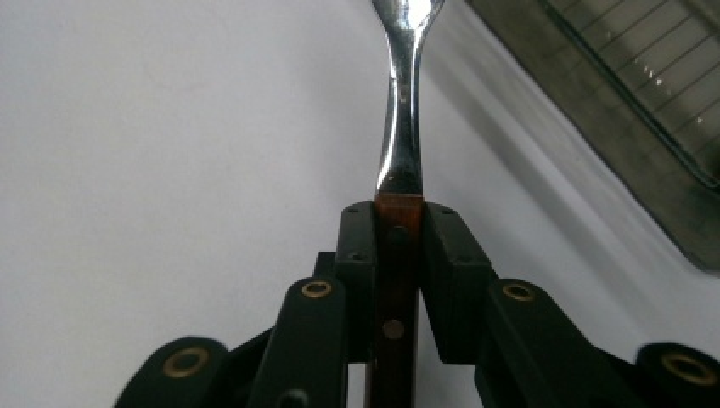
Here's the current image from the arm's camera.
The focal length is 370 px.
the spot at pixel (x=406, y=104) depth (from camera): 96 millimeters
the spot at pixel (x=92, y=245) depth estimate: 147 millimeters
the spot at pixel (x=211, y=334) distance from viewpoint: 139 millimeters
